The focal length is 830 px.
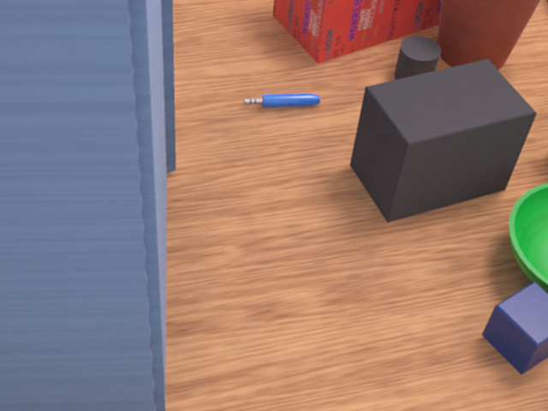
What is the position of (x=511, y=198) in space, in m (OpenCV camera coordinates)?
(0.159, -0.005, 0.563)

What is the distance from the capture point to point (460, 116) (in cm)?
50.8

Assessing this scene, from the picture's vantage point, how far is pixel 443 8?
630 millimetres

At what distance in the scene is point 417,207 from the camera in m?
0.54

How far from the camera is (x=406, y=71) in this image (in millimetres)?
624

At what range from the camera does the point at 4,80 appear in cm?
26.2

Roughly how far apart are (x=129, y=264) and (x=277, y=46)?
0.36m

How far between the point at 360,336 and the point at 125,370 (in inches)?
5.78

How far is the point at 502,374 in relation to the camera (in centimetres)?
47.0

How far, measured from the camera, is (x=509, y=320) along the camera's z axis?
459mm

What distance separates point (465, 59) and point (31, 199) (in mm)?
425

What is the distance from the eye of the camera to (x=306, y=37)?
2.118ft

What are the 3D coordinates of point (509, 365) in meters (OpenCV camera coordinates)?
(0.132, 0.090, 0.475)

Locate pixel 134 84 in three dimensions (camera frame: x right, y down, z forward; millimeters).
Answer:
(-46, -40, 273)

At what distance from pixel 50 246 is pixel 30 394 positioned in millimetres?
118

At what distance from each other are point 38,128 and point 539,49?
0.51m

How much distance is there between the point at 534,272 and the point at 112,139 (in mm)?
291

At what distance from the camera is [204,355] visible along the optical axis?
463mm
